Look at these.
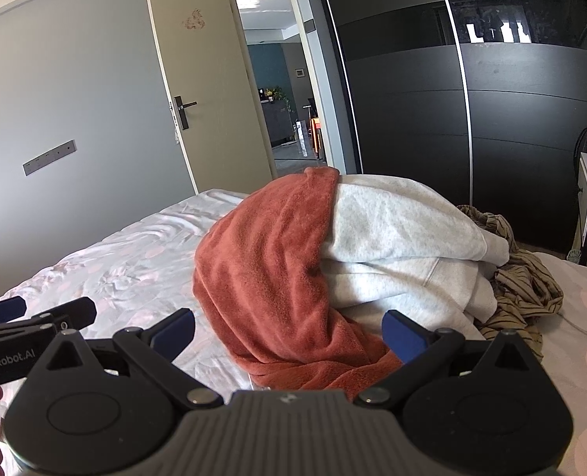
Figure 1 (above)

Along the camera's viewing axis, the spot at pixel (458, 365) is 7.6 cm out.
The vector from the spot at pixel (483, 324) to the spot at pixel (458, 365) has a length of 31.9 cm.
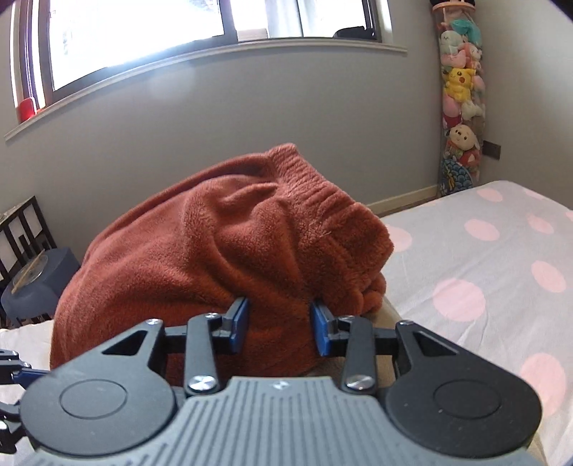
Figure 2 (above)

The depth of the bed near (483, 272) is 27.6 cm.
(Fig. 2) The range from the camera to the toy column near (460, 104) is 103.0 cm.
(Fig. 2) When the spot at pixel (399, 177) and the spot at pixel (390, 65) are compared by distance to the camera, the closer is the spot at pixel (390, 65).
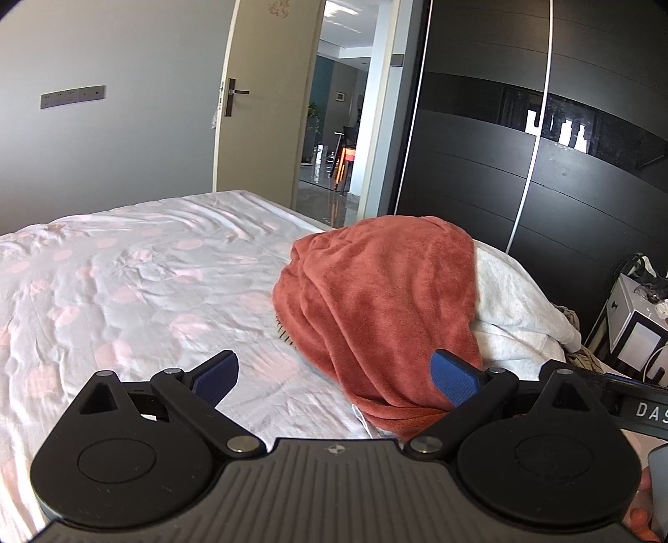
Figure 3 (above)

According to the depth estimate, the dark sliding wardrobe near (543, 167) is 129.7 cm from the camera.
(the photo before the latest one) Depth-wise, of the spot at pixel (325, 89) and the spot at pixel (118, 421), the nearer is the spot at pixel (118, 421).
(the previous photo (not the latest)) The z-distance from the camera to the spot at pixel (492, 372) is 4.9 cm.
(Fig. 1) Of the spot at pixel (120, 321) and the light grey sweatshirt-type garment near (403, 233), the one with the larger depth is the spot at pixel (120, 321).
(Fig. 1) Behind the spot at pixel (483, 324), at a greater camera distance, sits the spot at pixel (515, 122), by 74.3 cm.
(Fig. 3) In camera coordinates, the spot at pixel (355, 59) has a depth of 381.6 cm.
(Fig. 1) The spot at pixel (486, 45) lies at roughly 96.6 cm from the camera.
